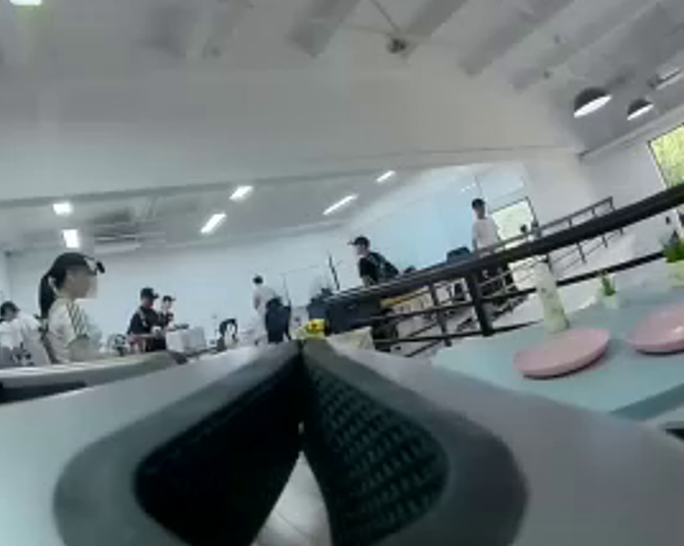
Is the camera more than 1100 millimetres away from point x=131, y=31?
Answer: Yep
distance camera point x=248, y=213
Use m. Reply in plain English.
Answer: Point x=248, y=213 has a depth from the camera of 6.190 metres.
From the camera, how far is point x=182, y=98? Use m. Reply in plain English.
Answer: Seen from the camera, point x=182, y=98 lies at a depth of 2.888 metres.
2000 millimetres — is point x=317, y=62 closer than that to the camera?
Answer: Nope
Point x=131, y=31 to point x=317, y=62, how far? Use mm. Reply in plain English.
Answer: The vector from point x=131, y=31 to point x=317, y=62 has a length of 1996 millimetres.
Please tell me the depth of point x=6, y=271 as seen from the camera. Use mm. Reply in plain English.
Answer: The camera is separated from point x=6, y=271 by 5320 millimetres.
